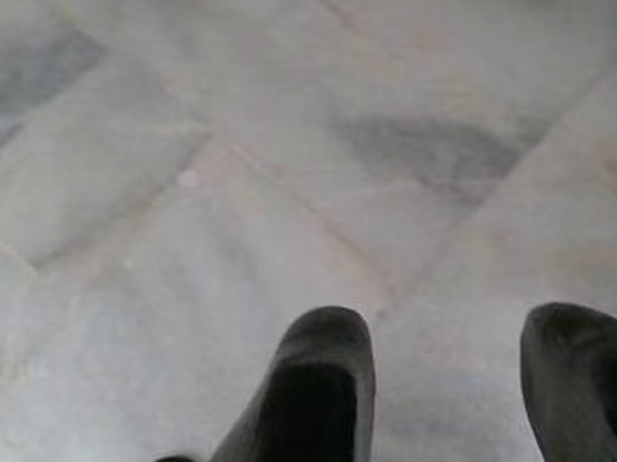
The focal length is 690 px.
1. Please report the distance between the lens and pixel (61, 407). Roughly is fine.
74 cm
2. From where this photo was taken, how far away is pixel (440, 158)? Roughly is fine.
71 cm
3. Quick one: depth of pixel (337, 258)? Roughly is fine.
71 cm
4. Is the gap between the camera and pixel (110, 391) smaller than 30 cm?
No
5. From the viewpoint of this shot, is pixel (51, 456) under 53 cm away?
No
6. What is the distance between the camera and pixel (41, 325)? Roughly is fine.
77 cm
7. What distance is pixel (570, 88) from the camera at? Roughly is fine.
70 cm
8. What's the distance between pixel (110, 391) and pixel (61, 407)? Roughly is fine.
6 cm
